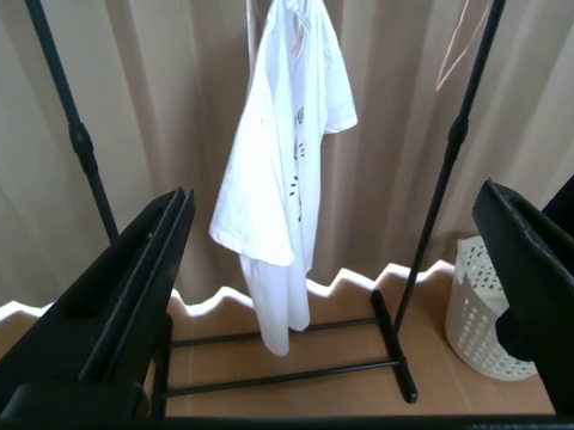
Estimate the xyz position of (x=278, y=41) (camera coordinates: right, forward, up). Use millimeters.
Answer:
(-11, 527, 234)

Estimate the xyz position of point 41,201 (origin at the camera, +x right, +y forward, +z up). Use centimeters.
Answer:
(-68.7, 112.7, 3.9)

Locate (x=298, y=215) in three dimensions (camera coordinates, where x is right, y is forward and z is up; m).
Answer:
(0.023, 0.772, -0.001)

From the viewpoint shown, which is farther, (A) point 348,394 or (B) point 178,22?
(A) point 348,394

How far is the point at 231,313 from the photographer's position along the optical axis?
1.495 meters

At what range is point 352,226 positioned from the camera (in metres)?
1.393

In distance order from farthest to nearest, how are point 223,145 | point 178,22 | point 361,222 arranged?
point 361,222 > point 223,145 > point 178,22

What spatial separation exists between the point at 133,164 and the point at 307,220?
1.608ft

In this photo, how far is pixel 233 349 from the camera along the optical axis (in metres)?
1.345

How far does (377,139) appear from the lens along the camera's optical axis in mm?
1121

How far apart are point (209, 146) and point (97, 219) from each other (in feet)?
1.397

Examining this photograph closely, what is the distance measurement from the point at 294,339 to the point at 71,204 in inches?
32.39

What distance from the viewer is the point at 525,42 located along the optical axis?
3.170 feet

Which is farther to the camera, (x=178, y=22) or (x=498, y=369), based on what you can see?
(x=498, y=369)

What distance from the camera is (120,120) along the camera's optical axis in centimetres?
96.8

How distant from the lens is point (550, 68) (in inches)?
39.19

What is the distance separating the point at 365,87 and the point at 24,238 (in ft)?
3.624

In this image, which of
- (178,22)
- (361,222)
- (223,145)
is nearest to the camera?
(178,22)

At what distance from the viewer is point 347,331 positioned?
4.563ft

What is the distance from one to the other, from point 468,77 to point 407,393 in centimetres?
95.4

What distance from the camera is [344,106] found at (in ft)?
3.020

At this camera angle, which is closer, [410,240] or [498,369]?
[498,369]

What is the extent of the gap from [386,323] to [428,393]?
0.857 ft
